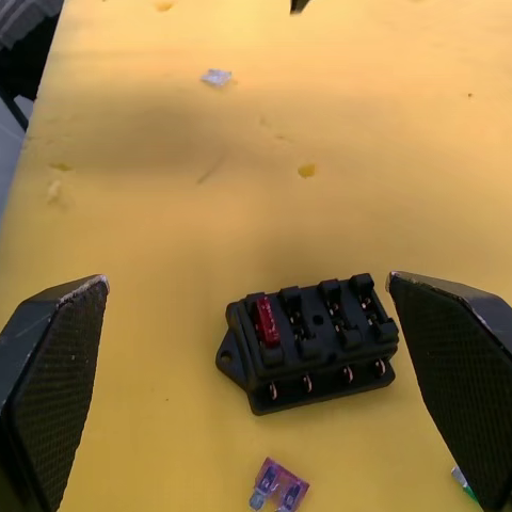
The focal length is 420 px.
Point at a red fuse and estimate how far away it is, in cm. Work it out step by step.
Location: (266, 325)
Endpoints: (258, 299), (272, 346)
Apparent size = sqrt((272 - 258)**2 + (346 - 299)**2) = 49 px
Physical size ~ 2.0 cm
Distance = focal length * physical size / apparent size = 420 * 2.0 / 49 = 17.1 cm
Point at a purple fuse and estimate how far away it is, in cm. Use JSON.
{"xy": [277, 484], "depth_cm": 15.4}
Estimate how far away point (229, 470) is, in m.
0.157
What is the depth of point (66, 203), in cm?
23.6
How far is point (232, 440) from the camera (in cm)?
16.4
